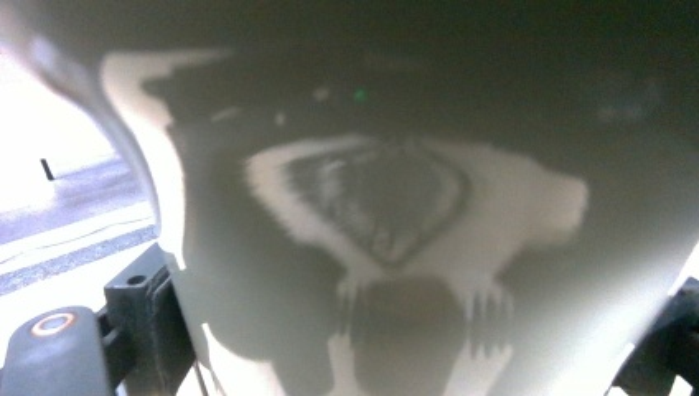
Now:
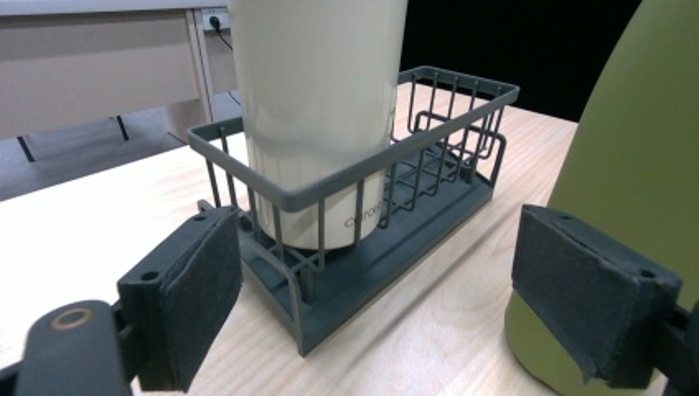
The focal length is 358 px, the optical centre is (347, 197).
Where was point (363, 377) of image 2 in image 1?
out of view
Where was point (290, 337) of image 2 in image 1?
out of view
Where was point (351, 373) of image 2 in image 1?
out of view
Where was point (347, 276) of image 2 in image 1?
out of view
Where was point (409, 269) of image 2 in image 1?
out of view
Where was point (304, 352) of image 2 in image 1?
out of view
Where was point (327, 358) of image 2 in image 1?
out of view
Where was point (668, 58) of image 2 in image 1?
out of view
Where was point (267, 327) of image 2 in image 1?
out of view
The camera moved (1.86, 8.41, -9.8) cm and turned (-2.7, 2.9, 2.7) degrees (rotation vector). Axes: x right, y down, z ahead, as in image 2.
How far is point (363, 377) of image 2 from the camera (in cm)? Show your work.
Match in image 1: out of view, so can't triangulate
Depth by eye ≈ 18.6 cm
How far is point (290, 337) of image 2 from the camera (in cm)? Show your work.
Match in image 1: out of view, so can't triangulate
Depth by eye ≈ 20.4 cm
